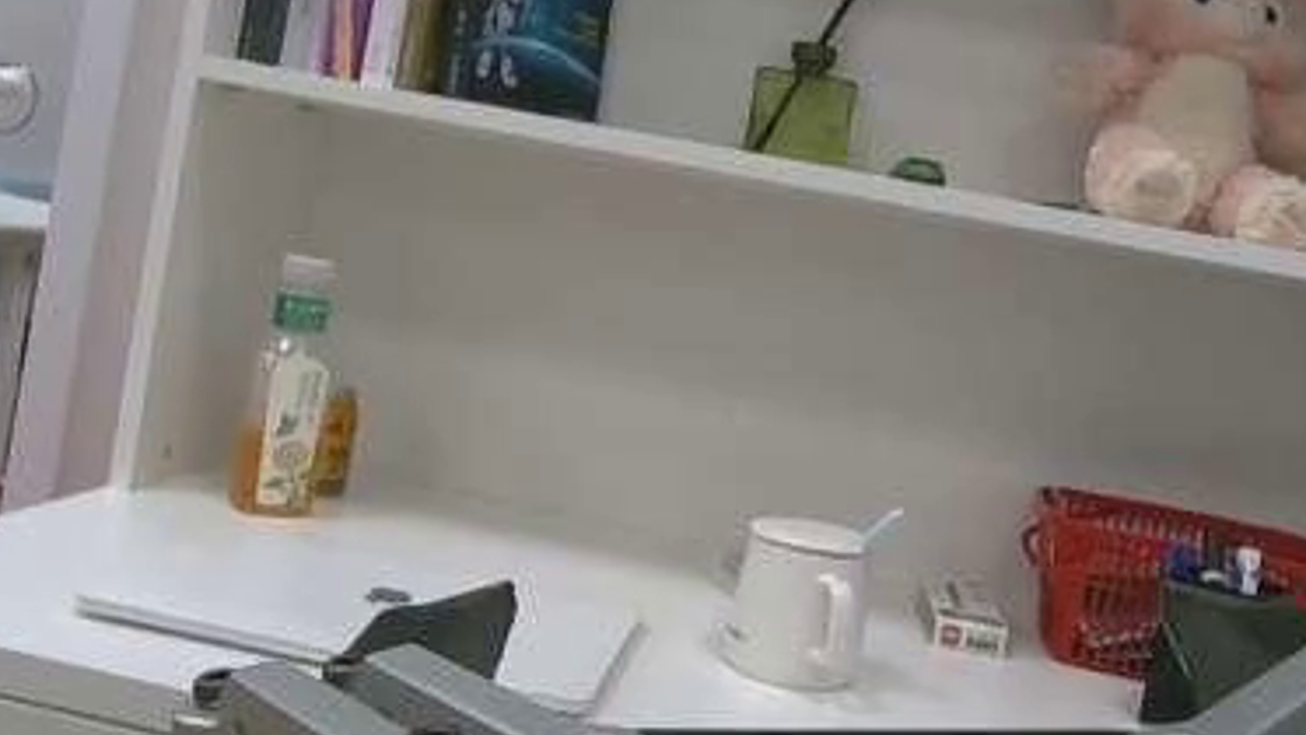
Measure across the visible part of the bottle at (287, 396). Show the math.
Physical span ≈ 19.1 cm
Edge pixels: (266, 512), (312, 261)
Span in pixels = √((312 − 266)² + (512 − 261)²) = 255 px
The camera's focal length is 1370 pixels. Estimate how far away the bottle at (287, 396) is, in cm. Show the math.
Distance from the camera = focal length × physical span ÷ span in pixels = 1370 × 19.1 ÷ 255 = 102.6 cm
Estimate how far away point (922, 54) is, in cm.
118.1
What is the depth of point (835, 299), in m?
1.19
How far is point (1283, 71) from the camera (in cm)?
107.5
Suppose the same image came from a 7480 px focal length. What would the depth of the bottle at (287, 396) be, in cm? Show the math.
Distance from the camera = focal length × physical span ÷ span in pixels = 7480 × 19.1 ÷ 255 = 560.3 cm
